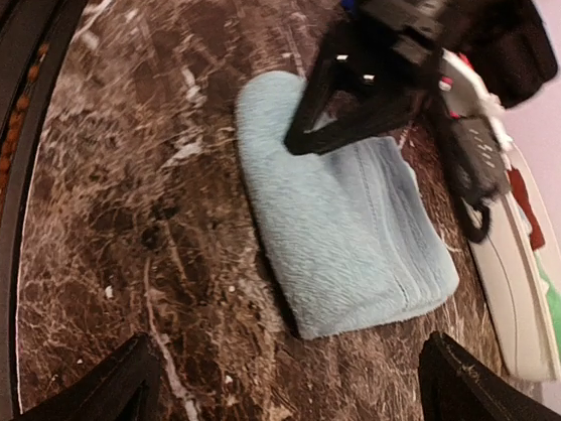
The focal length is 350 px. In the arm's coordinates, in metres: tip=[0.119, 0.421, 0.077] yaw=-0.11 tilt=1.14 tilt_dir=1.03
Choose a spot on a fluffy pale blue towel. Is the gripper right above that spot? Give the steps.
Fluffy pale blue towel: pixel (315, 237)
Going straight down, the gripper lands at: (184, 353)
Offset right in the image ≈ 0.055 m
Offset up in the image ≈ 0.063 m
Image right, in the arm's axes = (cos(yaw), sin(yaw)) = (cos(-0.11), sin(-0.11)) = (0.994, -0.110)
Image up, in the arm's axes = (-sin(yaw), cos(yaw)) = (0.110, 0.994)
Move = offset right × image right + offset up × image up = 0.055 × (0.994, -0.110) + 0.063 × (0.110, 0.994) = (0.062, 0.057) m
Target = tip + move = (0.119, 0.421) + (0.062, 0.057) = (0.181, 0.478) m
Distance to move = √(0.062² + 0.057²) = 0.084 m
Lined up (within 0.02 m)? 0.084 ≥ 0.02, so no
